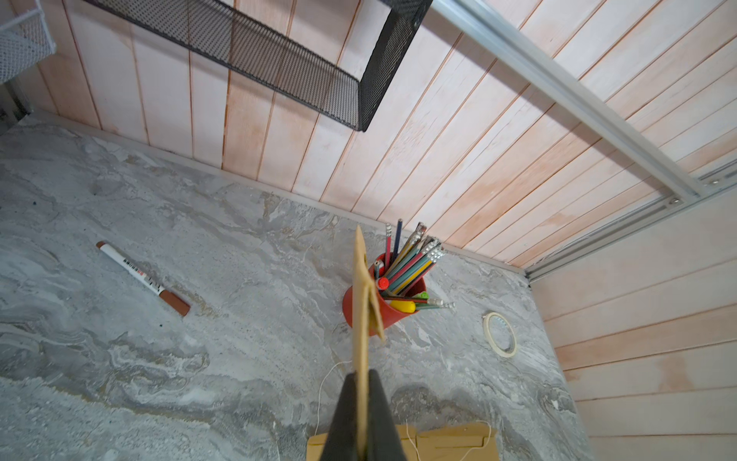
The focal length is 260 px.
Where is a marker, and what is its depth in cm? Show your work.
Pixel: (170, 298)
Edges: (99, 241), (187, 312)
Size in the image = √((187 − 99)² + (312 − 241)²) = 113 px
True size ≈ 14.0 cm
Distance = focal length × true size ÷ size in the image = 260 × 14.0 ÷ 113 = 32.2 cm
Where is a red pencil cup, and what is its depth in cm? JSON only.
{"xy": [392, 315], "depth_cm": 37.1}
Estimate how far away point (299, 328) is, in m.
0.40
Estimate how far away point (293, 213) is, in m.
0.50
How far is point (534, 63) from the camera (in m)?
0.34
